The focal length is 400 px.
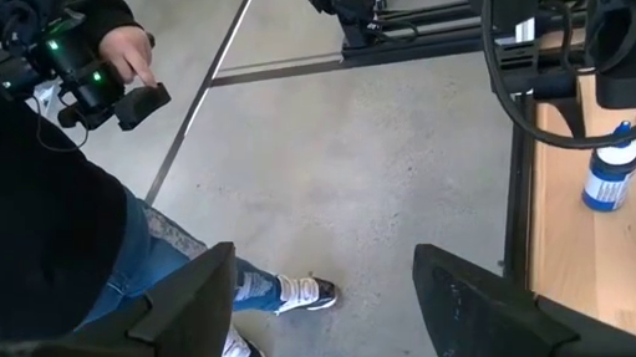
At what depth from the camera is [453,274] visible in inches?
3.43

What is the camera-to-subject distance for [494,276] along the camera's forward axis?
3.40 inches

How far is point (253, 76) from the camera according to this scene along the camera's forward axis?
2.275 metres

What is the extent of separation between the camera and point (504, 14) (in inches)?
10.17

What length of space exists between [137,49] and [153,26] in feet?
10.275

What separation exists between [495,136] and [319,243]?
746 millimetres

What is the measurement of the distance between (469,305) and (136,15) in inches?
155.68

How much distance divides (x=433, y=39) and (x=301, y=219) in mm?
1074

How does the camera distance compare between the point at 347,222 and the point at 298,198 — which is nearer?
the point at 347,222

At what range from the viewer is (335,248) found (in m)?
1.484

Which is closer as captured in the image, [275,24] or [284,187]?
[284,187]

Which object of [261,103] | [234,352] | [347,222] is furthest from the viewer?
[261,103]

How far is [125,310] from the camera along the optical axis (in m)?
0.066

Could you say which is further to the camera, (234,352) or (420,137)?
(420,137)

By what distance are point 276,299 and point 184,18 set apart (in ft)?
8.373

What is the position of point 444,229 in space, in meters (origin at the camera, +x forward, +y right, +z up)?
(1.374, 0.420, -0.171)

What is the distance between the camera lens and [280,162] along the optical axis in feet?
5.994

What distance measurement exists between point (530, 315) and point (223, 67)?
2.550 m

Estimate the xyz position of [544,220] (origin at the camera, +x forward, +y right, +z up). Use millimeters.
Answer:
(443, 239, -45)

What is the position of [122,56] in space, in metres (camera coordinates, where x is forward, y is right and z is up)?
(0.417, -0.207, 0.129)

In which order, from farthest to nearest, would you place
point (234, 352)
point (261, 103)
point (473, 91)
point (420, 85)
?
point (261, 103)
point (420, 85)
point (473, 91)
point (234, 352)

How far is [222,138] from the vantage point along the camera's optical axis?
2.086 m

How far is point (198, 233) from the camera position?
1780 millimetres
